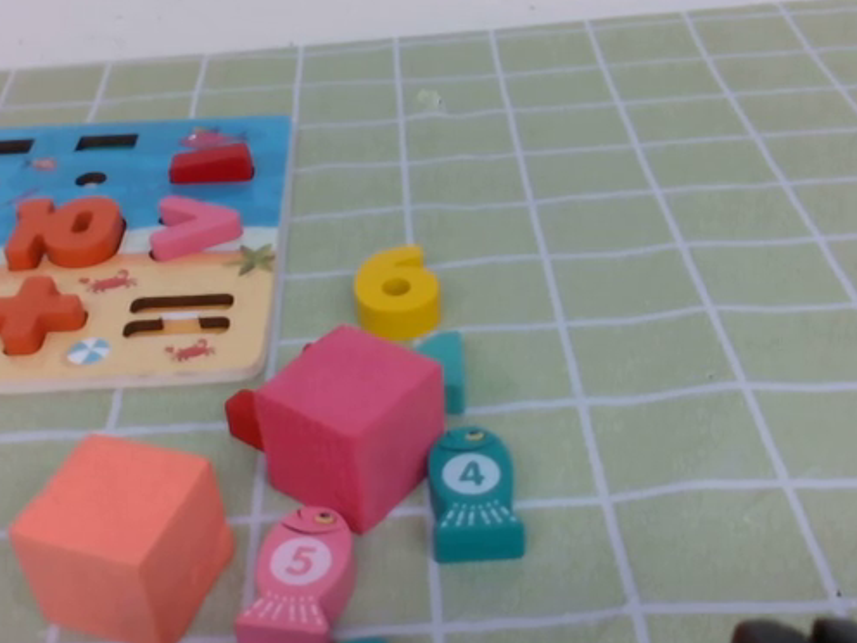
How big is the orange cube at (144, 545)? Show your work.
Actual size: about 5.3 cm
Opposite edges: (25, 510), (222, 568)
Size in pixels = sqrt((222 - 25)^2 + (568 - 510)^2) = 205 px
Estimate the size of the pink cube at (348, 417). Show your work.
Actual size: about 5.1 cm
Opposite edges: (304, 502), (389, 342)
Size in pixels = sqrt((389 - 304)^2 + (502 - 342)^2) = 181 px
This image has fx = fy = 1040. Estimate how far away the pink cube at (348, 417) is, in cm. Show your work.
Depth = focal length * actual size / size in pixels = 1040 * 5.1 / 181 = 29.3 cm
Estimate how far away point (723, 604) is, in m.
0.266
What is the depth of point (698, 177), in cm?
42.8
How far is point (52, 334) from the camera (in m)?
0.357
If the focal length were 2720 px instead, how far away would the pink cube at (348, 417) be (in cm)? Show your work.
Depth = focal length * actual size / size in pixels = 2720 * 5.1 / 181 = 76.6 cm
